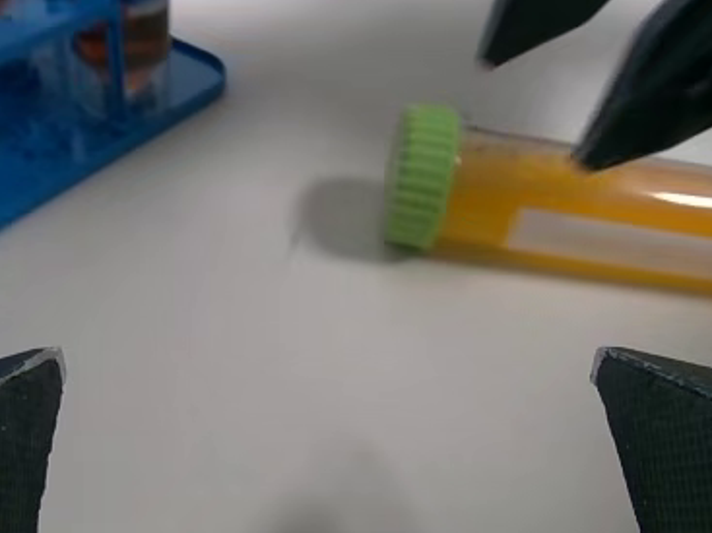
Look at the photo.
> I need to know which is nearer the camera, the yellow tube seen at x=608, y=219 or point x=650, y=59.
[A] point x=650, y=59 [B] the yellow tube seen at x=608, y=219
[A] point x=650, y=59
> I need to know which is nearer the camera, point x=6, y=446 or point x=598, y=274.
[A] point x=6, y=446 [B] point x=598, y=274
[A] point x=6, y=446
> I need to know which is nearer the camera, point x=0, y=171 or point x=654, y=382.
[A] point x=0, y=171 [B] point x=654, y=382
[B] point x=654, y=382
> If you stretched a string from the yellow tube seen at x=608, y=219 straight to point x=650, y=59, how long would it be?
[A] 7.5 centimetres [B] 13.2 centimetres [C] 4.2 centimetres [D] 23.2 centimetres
[C] 4.2 centimetres
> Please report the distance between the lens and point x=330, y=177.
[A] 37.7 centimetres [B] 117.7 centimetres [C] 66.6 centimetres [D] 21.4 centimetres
[D] 21.4 centimetres
